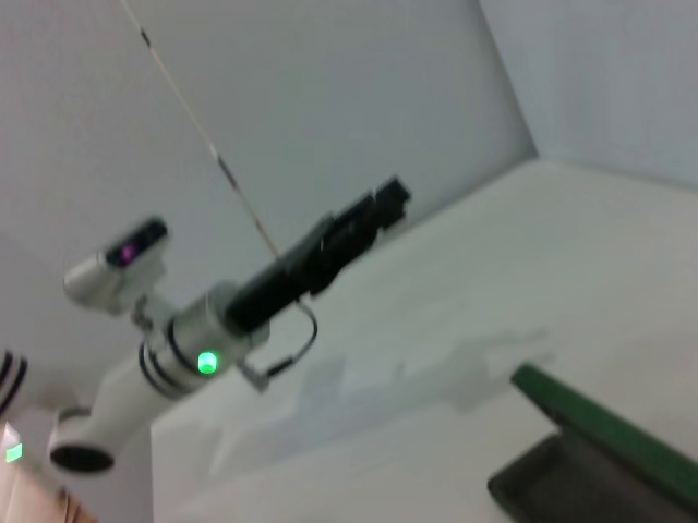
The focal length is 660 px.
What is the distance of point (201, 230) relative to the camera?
30.28 inches

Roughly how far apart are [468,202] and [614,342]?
1.245 feet

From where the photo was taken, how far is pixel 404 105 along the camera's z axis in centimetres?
80.3

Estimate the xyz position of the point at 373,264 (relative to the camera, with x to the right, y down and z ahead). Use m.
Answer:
(0.021, 0.000, 0.821)

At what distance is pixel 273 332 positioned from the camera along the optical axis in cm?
77.9

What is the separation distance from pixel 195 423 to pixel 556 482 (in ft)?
1.30

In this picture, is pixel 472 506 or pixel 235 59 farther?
pixel 235 59

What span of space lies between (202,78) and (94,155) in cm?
14.0

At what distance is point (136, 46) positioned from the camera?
682mm

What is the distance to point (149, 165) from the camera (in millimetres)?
726

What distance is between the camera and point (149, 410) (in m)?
0.48

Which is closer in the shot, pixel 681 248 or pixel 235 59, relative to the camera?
pixel 681 248

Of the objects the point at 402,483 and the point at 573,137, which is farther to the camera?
the point at 573,137

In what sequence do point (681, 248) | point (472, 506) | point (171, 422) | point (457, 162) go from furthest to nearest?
point (457, 162) > point (171, 422) > point (681, 248) > point (472, 506)

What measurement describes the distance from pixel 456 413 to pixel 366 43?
17.67 inches

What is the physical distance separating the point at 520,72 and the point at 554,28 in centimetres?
10.7

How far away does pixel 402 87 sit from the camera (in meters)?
0.80

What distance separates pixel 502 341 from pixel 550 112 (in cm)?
34.7

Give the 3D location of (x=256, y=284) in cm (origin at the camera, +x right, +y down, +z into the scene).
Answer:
(-6.9, 1.4, 45.7)

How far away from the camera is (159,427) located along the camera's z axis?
703 millimetres

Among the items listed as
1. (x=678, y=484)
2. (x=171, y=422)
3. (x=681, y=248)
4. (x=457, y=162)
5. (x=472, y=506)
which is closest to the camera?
(x=678, y=484)

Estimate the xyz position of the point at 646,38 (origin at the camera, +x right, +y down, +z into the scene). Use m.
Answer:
(0.252, -0.197, 0.581)

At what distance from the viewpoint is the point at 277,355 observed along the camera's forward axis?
0.73m
